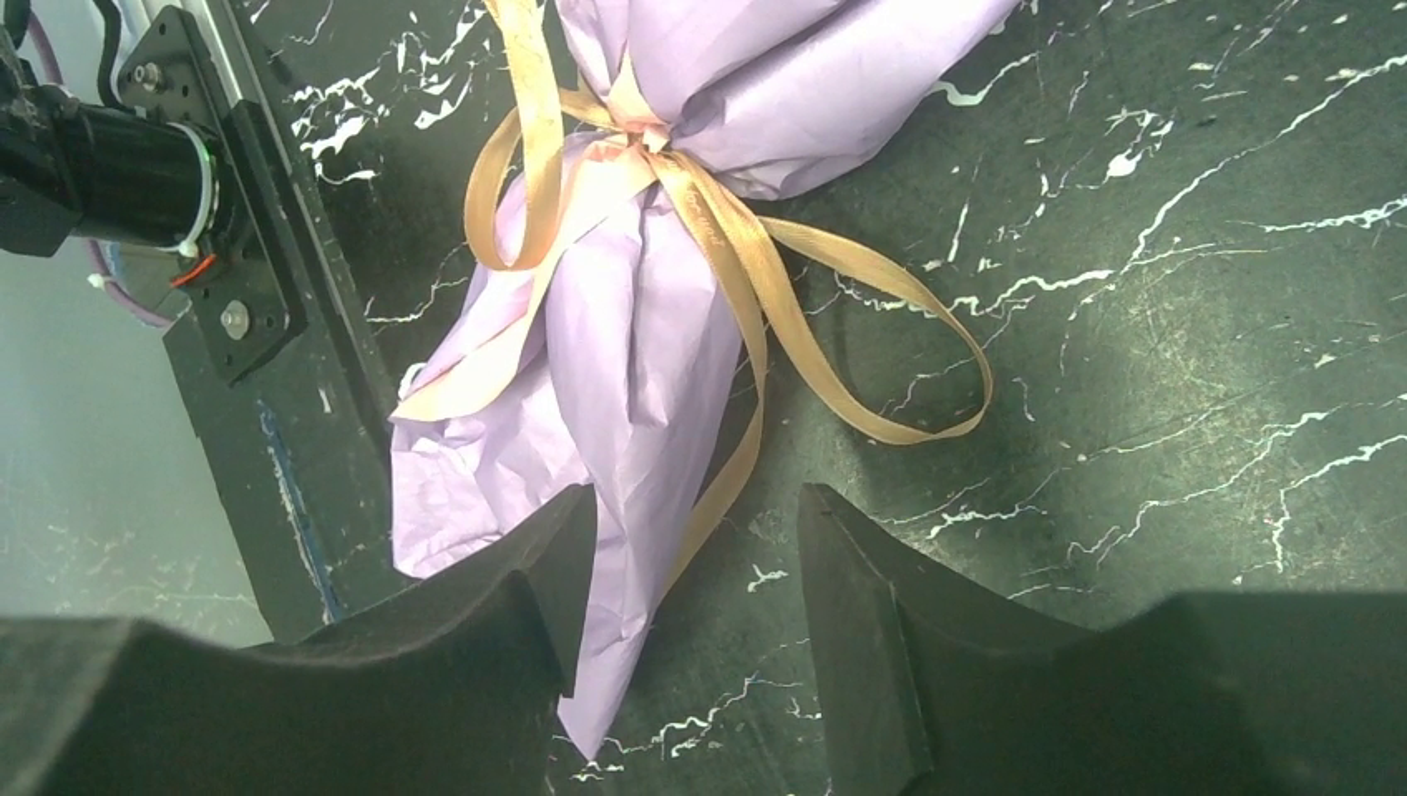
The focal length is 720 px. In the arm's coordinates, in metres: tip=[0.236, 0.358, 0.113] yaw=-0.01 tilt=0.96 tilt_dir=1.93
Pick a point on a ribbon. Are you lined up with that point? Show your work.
Ribbon: pixel (628, 161)
Going straight down, the gripper lands at: (828, 461)
Gap right in the image ≈ -0.037 m
Gap up in the image ≈ 0.085 m
Image right, in the arm's axes = (cos(yaw), sin(yaw)) = (cos(-0.01), sin(-0.01)) = (1.000, -0.010)
Image up, in the arm's axes = (-sin(yaw), cos(yaw)) = (0.010, 1.000)
Move = gap right × image right + gap up × image up = -0.037 × (1.000, -0.010) + 0.085 × (0.010, 1.000) = (-0.036, 0.085) m
Goal = tip + move = (0.236, 0.358) + (-0.036, 0.085) = (0.200, 0.443) m
Length of the move = √((-0.036)² + 0.085²) = 0.092 m
Lined up (within 0.02 m)? 0.092 ≥ 0.02, so no
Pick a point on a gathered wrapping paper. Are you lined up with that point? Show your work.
Gathered wrapping paper: pixel (745, 95)
Going straight down, the gripper lands at: (828, 461)
Gap right in the image ≈ -0.001 m
Gap up in the image ≈ 0.095 m
Image right, in the arm's axes = (cos(yaw), sin(yaw)) = (cos(-0.01), sin(-0.01)) = (1.000, -0.010)
Image up, in the arm's axes = (-sin(yaw), cos(yaw)) = (0.010, 1.000)
Move = gap right × image right + gap up × image up = -0.001 × (1.000, -0.010) + 0.095 × (0.010, 1.000) = (0.000, 0.095) m
Goal = tip + move = (0.236, 0.358) + (0.000, 0.095) = (0.236, 0.453) m
Length of the move = √(0.000² + 0.095²) = 0.095 m
Lined up (within 0.02 m)? 0.095 ≥ 0.02, so no
